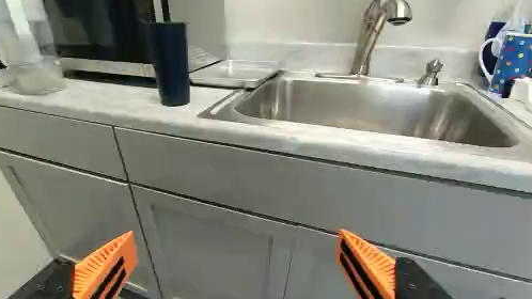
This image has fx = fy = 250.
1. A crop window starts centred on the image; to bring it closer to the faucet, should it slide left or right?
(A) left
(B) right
(B)
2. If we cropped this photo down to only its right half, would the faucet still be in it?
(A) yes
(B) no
(A)
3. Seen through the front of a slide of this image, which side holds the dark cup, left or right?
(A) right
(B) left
(B)
